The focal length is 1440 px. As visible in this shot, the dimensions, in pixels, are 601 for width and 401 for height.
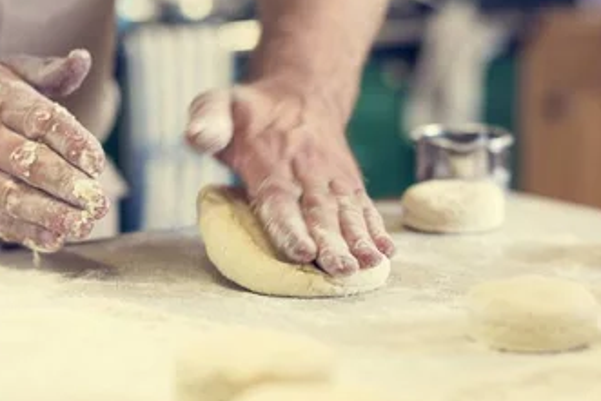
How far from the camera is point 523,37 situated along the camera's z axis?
133 inches

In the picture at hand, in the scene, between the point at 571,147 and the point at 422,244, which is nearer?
the point at 422,244

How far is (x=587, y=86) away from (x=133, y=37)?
48.2 inches

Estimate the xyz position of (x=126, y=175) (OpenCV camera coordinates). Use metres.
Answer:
(-0.34, -0.05, 2.79)

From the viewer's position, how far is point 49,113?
121 centimetres

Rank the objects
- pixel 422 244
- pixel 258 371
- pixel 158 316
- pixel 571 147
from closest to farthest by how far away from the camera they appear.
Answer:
pixel 258 371 < pixel 158 316 < pixel 422 244 < pixel 571 147

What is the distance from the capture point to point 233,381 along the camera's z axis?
88 cm

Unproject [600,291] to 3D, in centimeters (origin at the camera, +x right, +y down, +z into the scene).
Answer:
(25, 8, 120)

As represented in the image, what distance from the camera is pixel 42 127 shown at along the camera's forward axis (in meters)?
1.21

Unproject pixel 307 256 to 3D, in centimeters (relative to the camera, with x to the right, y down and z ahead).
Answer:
(1, 5, 119)

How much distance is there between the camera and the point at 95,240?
55.0 inches

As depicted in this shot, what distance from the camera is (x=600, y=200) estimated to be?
3559 mm

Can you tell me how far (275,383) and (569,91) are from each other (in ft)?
8.68

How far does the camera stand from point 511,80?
3411 millimetres

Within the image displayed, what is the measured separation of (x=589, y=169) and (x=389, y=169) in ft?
2.05

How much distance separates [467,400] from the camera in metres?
0.92

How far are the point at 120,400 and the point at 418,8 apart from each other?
2.41 meters

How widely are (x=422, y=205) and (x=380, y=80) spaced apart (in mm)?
1753

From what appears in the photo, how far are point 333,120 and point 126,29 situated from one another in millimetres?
1409

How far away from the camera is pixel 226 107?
133cm

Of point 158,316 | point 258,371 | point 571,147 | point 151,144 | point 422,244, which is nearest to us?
point 258,371

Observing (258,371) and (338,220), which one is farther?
(338,220)

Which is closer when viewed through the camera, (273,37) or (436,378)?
(436,378)
